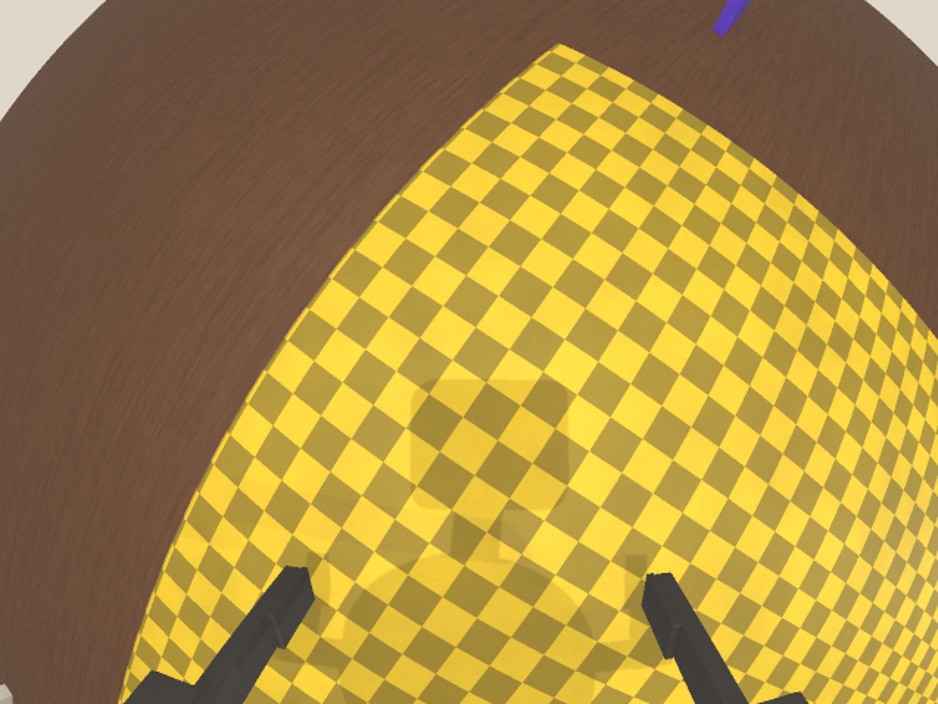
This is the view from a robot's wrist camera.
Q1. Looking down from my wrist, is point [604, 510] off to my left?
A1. no

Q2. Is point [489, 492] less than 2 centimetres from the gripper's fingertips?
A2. no

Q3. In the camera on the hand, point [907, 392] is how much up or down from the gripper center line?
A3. up: 5.1 centimetres

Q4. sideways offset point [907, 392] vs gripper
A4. right: 21.4 centimetres

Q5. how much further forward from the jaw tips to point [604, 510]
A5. 2.8 centimetres

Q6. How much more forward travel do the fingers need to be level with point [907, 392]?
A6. 4.8 centimetres

